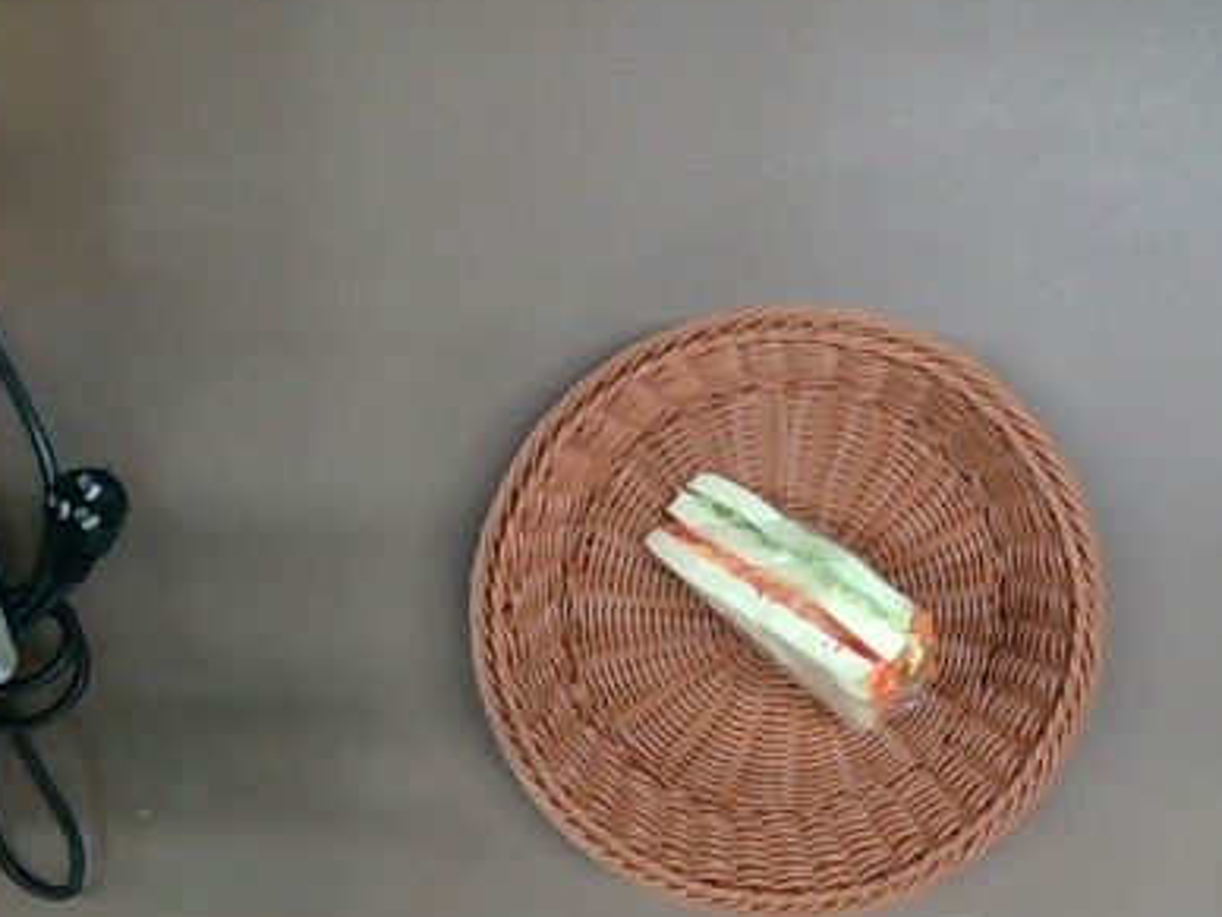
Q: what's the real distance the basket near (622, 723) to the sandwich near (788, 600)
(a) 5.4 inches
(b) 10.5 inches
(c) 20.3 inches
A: a
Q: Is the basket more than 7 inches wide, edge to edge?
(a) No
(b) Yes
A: b
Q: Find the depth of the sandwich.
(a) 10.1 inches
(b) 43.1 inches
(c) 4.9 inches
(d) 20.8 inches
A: d
